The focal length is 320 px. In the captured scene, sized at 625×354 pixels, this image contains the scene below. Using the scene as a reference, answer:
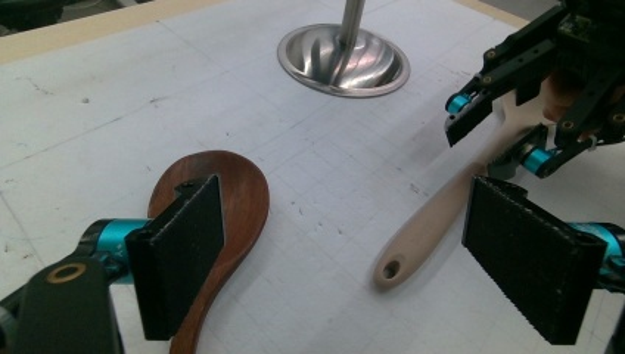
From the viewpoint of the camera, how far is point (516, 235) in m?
0.076

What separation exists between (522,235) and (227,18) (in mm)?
408

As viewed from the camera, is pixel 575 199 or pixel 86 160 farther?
pixel 575 199

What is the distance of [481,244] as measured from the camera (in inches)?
3.57

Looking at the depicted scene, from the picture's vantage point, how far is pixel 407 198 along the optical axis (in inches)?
9.57

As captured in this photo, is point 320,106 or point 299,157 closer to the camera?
point 299,157

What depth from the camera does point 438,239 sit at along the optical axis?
20.9cm

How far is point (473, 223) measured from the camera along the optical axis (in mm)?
94

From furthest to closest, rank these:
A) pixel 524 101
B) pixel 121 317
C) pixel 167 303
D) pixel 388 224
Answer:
pixel 524 101
pixel 388 224
pixel 121 317
pixel 167 303

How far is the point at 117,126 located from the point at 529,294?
286 mm

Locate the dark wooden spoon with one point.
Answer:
(229,214)

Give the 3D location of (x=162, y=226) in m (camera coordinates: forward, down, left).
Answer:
(0.070, 0.011, 0.032)

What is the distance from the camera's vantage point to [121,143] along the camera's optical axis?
246 mm

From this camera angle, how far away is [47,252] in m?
0.186

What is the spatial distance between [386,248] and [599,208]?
198mm

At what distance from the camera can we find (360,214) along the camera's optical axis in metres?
0.229

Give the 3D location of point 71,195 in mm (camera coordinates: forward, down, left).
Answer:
(213, 13, 161)

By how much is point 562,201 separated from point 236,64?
324mm
